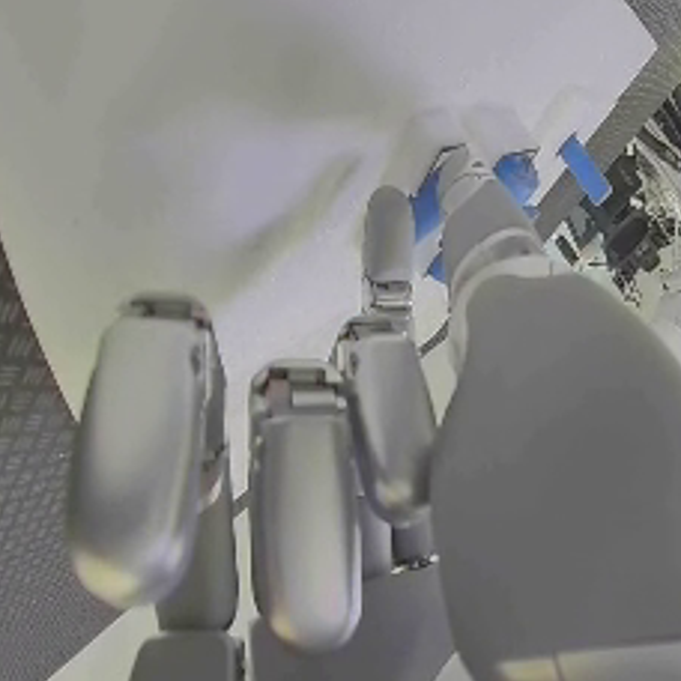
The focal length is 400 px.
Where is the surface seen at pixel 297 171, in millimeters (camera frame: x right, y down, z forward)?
(-12, -35, 105)

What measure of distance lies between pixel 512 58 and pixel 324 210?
82 millimetres

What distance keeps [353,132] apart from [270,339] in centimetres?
8.6

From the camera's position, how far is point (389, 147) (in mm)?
123

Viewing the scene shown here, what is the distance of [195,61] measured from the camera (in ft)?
0.212

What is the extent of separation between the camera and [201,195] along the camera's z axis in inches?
3.53

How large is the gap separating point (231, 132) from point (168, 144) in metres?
0.014

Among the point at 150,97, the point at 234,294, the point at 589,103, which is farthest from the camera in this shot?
the point at 589,103

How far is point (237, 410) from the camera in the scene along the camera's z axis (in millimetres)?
210

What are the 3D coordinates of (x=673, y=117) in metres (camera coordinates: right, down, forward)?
(0.611, -0.351, 0.536)

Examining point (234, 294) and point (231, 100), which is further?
point (234, 294)

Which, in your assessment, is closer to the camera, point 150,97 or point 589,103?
point 150,97

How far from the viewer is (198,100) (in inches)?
2.79

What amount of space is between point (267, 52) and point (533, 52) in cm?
11.2

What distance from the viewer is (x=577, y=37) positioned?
0.450ft

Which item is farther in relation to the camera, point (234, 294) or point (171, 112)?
point (234, 294)

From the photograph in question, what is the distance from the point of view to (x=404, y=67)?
0.098 metres

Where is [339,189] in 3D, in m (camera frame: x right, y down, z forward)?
(-0.001, -0.037, 0.123)

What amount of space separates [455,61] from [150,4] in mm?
89

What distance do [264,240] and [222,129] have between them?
4.0cm

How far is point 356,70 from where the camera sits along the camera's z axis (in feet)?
0.294

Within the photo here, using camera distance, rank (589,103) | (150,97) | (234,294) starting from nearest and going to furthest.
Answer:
1. (150,97)
2. (234,294)
3. (589,103)

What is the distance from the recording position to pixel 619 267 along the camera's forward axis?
5.310 ft
